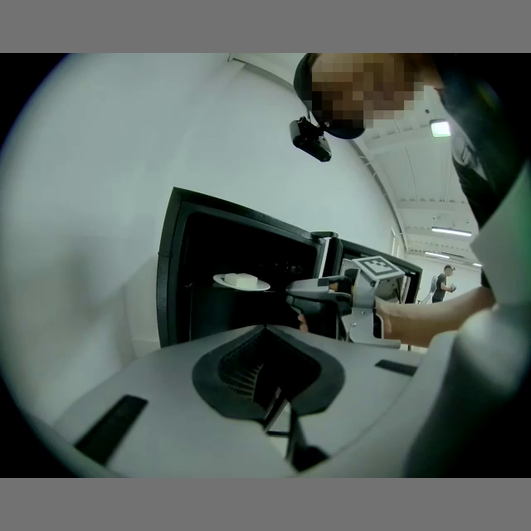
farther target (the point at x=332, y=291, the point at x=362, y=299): the point at x=332, y=291
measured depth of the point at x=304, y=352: 0.062 m
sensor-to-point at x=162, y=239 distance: 0.173 m
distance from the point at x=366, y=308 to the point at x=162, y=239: 0.324 m
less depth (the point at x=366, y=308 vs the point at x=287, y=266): the point at x=366, y=308
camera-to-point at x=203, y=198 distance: 0.181 m
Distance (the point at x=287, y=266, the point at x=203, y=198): 0.278 m
